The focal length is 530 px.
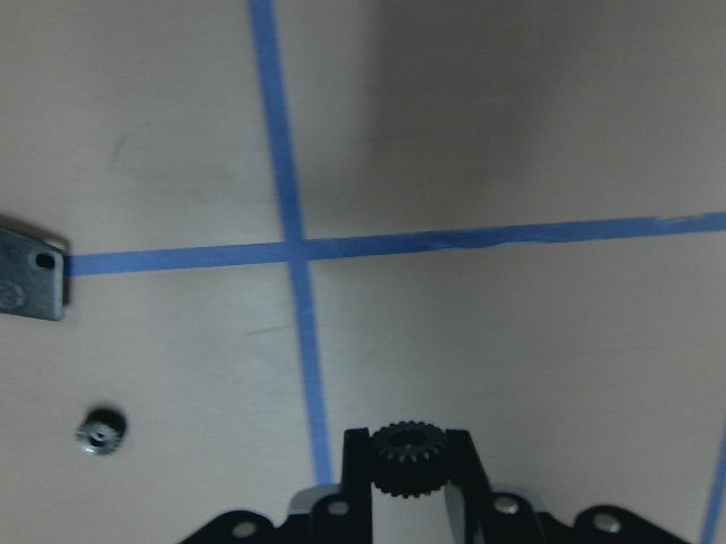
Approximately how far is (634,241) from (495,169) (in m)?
0.083

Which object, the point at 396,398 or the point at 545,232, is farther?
the point at 396,398

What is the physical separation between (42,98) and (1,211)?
2.16 inches

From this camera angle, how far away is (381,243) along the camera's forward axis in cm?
25.1

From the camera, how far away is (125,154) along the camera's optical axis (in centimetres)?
22.7

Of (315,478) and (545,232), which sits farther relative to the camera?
(315,478)

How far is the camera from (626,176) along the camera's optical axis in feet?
0.816

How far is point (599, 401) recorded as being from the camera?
295 mm

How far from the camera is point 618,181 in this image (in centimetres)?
24.9

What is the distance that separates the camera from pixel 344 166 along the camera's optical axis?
23.6 cm

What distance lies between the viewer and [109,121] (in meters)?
0.222

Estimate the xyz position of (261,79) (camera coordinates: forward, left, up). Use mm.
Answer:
(220, 44, 81)

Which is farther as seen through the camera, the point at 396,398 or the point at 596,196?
the point at 396,398

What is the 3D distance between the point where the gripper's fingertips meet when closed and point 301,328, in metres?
0.117

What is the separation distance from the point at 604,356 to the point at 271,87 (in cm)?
21.8

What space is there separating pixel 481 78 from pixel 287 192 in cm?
9.8

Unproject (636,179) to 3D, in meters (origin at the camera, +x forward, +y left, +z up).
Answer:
(0.249, -0.129, 0.045)

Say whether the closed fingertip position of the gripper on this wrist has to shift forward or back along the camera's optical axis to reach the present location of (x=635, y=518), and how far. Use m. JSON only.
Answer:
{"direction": "back", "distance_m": 0.053}

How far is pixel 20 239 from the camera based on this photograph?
0.229 metres

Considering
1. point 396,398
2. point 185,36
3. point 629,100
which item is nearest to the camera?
point 185,36

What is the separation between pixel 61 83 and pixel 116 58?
0.082 feet

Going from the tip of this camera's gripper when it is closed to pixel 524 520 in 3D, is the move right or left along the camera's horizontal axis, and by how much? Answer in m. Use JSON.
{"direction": "right", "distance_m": 0.020}

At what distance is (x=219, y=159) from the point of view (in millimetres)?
231

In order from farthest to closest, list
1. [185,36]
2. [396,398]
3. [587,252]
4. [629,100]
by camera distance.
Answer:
1. [396,398]
2. [587,252]
3. [629,100]
4. [185,36]

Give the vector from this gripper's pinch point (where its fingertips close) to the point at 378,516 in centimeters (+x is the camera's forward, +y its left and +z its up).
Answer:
(15.2, 0.5, -8.7)

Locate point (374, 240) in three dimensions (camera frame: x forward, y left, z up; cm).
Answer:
(25.0, -0.4, 1.6)

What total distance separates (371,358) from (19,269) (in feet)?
0.551
